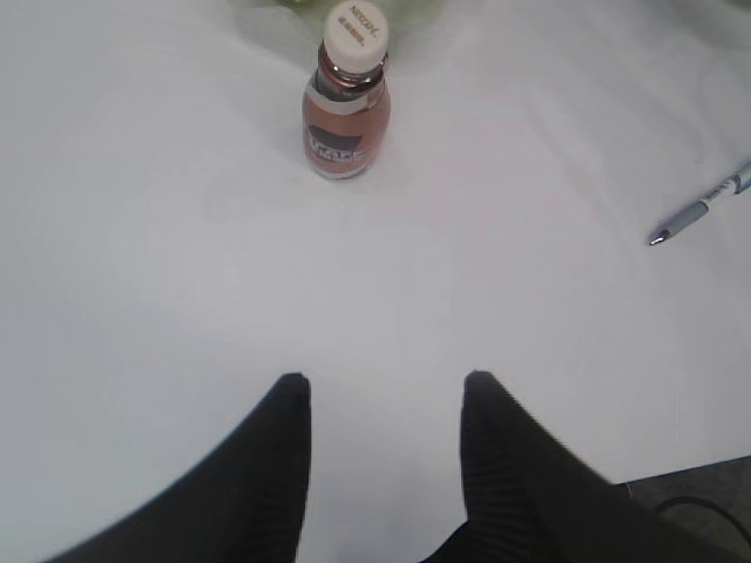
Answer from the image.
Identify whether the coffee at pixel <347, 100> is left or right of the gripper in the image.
left

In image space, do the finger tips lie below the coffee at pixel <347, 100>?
yes

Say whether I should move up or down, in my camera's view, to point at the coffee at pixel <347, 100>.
up

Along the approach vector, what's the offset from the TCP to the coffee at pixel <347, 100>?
9.2 inches

